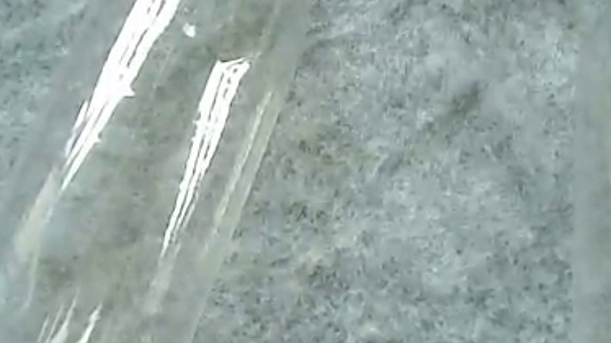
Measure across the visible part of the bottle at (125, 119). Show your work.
Actual span: about 5.3 cm
Edge pixels: (54, 92), (256, 171)
Span in the image = sqrt((256 - 54)^2 + (171 - 92)^2) = 217 px
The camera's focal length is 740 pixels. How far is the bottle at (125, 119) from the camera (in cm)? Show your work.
Depth = focal length * actual span / span in the image = 740 * 5.3 / 217 = 18.1 cm
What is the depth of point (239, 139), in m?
0.167
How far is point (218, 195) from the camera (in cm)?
16.4
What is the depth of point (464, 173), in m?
0.161
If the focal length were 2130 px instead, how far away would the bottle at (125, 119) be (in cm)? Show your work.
Depth = focal length * actual span / span in the image = 2130 * 5.3 / 217 = 52.0 cm
